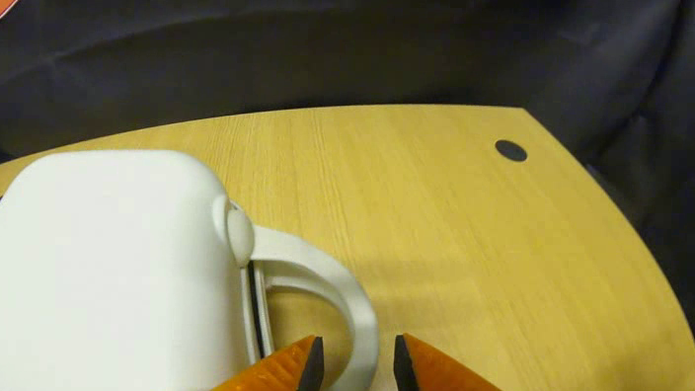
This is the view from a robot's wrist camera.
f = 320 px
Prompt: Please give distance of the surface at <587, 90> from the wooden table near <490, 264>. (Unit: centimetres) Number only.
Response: 48.4

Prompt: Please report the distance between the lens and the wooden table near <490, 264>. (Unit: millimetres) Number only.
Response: 284

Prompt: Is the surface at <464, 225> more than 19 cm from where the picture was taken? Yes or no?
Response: Yes.

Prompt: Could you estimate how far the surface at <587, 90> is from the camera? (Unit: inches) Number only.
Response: 17.9

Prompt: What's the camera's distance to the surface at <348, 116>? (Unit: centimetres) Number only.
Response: 44.8

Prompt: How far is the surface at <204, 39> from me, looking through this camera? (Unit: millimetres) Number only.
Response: 335

